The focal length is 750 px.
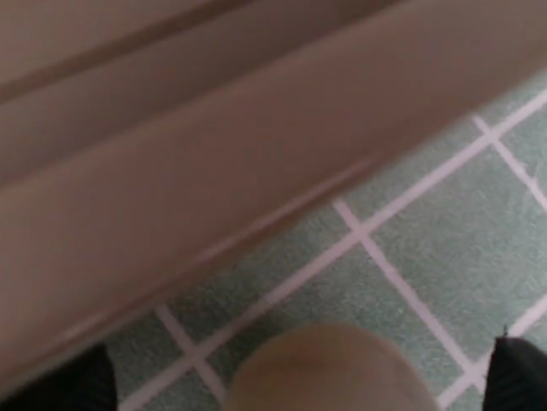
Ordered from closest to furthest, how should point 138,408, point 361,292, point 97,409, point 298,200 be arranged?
point 298,200 < point 97,409 < point 138,408 < point 361,292

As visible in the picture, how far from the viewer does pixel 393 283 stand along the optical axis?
17.2 cm

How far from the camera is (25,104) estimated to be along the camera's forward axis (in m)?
0.161

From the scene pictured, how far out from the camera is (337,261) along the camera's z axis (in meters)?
0.170

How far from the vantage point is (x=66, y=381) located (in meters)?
0.099

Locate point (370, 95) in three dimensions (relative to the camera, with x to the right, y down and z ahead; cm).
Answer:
(1.1, -1.2, 8.3)

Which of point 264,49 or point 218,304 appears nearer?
point 218,304

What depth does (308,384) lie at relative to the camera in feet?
0.469

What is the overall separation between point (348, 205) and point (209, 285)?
0.127 feet

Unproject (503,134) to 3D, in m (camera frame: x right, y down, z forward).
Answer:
(0.060, -0.018, 0.195)

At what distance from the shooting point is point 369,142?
0.262 ft

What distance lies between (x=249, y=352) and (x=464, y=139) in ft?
0.262

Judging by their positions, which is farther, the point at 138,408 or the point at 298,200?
the point at 138,408

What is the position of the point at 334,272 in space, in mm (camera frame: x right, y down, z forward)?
(14, 15, 168)

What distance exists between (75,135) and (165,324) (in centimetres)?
4.5

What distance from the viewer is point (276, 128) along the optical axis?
80 millimetres

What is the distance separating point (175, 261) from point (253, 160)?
0.014 meters

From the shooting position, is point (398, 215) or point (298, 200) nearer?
point (298, 200)

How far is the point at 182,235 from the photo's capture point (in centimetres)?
7.2

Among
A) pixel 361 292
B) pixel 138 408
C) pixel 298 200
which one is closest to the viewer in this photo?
pixel 298 200

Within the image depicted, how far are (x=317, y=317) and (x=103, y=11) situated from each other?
0.279ft

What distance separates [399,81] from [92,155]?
0.035 meters

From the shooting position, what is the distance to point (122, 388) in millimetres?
147
